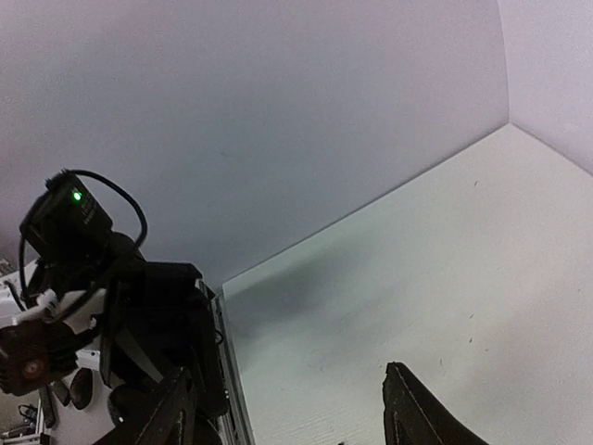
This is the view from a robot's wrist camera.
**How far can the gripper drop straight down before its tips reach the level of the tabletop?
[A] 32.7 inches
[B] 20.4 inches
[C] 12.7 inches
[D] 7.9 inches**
[C] 12.7 inches

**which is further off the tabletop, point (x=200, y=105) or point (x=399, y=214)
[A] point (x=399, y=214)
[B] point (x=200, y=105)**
[B] point (x=200, y=105)

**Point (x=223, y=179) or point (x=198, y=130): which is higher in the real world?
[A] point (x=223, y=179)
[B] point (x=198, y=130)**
[B] point (x=198, y=130)

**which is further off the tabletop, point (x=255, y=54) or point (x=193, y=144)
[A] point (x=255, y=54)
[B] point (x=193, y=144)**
[A] point (x=255, y=54)

